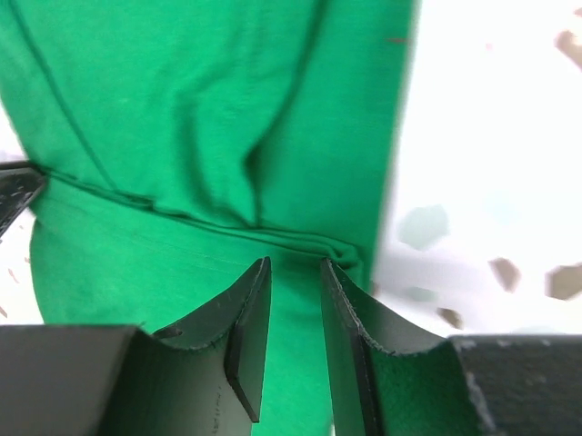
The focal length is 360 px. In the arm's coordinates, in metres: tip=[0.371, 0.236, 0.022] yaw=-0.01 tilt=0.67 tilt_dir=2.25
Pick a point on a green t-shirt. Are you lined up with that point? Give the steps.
Green t-shirt: at (209, 136)
Where the gripper would land if it went straight down: (299, 262)
Error right in the image ≈ -0.042 m
Error up in the image ≈ 0.051 m
Image right, in the arm's axes = (cos(yaw), sin(yaw)) = (cos(-0.01), sin(-0.01)) = (1.000, -0.010)
Image up, in the arm's axes = (-sin(yaw), cos(yaw)) = (0.010, 1.000)
Move = error right × image right + error up × image up = -0.042 × (1.000, -0.010) + 0.051 × (0.010, 1.000) = (-0.041, 0.051) m
New position = tip + move = (0.371, 0.236) + (-0.041, 0.051) = (0.330, 0.287) m
Length of the move = √((-0.041)² + 0.051²) = 0.065 m
Lined up (within 0.02 m)? 0.065 ≥ 0.02, so no
